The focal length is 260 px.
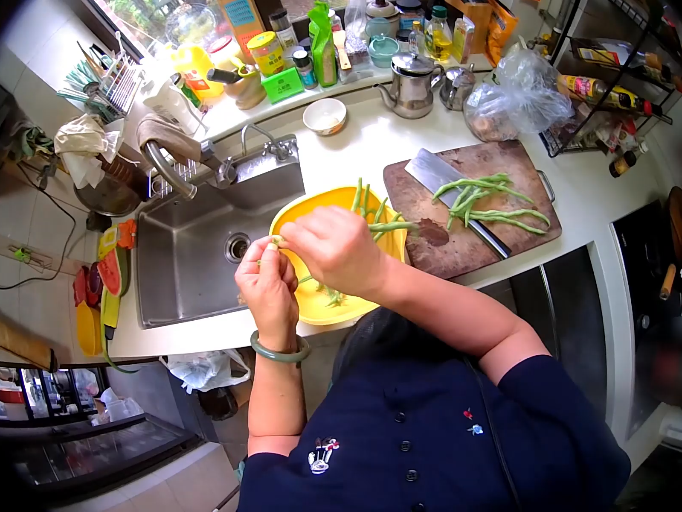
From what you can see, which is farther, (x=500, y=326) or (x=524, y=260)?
(x=524, y=260)

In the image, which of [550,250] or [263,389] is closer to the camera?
[263,389]

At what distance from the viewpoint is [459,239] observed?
1.678ft

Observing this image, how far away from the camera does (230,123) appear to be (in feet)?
2.06

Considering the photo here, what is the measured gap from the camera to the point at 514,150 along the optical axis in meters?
0.53

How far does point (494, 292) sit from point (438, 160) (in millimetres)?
1437

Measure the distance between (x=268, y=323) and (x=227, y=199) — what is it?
0.76 meters

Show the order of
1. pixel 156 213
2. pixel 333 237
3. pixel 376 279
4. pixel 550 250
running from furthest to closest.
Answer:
pixel 156 213, pixel 550 250, pixel 376 279, pixel 333 237

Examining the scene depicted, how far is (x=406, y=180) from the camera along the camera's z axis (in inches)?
21.89

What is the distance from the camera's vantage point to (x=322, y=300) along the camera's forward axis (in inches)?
21.52

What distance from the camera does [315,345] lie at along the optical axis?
1.41 meters

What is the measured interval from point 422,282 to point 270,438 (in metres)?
0.29

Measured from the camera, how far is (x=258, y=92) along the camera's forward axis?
1.948 feet

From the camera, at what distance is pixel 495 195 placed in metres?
0.51

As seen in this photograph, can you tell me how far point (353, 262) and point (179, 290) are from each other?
917 millimetres

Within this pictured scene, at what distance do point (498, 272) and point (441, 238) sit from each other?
0.17 meters

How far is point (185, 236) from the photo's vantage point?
2.947 feet

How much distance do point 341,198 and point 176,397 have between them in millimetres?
1846

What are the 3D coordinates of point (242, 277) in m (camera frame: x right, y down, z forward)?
(-0.106, 0.024, 0.270)

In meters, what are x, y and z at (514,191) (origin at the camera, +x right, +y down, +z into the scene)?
(0.400, -0.147, 0.497)

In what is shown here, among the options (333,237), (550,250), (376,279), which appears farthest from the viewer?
(550,250)

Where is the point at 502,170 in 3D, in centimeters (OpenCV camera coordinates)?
(38.7, -20.1, 51.9)
